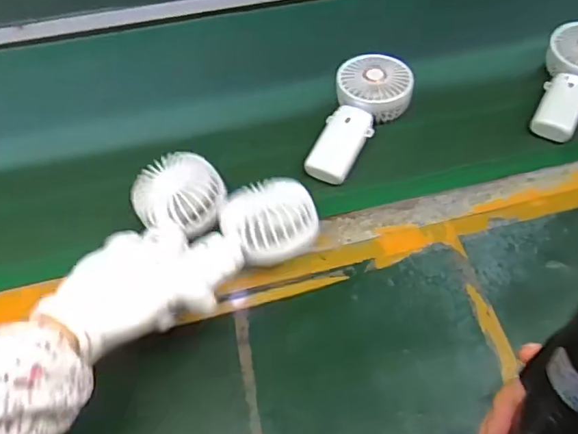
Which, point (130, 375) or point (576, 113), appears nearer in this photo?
point (130, 375)

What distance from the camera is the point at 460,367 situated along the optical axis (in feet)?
1.40

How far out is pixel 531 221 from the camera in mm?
503

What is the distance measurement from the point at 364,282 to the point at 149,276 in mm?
192

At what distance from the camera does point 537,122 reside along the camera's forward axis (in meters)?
0.57

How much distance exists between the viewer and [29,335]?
0.34 metres

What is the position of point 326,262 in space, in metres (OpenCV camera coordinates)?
(0.037, 0.044, 0.501)

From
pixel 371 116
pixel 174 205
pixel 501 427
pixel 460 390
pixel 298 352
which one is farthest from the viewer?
pixel 371 116

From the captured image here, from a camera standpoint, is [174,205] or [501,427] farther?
[174,205]

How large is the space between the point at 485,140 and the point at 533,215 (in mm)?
137

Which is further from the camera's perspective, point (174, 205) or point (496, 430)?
point (174, 205)

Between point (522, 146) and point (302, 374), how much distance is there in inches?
14.45

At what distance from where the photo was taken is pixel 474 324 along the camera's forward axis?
0.45 m

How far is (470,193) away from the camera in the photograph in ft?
1.76

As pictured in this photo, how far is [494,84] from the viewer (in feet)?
1.99

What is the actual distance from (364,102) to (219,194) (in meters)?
0.19

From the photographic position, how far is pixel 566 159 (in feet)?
1.83

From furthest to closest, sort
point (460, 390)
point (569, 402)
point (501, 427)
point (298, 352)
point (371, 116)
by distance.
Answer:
point (371, 116), point (298, 352), point (460, 390), point (501, 427), point (569, 402)

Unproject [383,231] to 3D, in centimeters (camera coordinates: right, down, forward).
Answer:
(9.6, 1.5, 51.5)

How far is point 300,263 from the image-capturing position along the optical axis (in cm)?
50.2

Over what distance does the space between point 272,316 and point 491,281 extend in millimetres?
205

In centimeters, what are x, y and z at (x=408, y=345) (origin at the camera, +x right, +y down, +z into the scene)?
(10.5, 11.3, 44.9)

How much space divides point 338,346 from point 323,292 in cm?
5.3
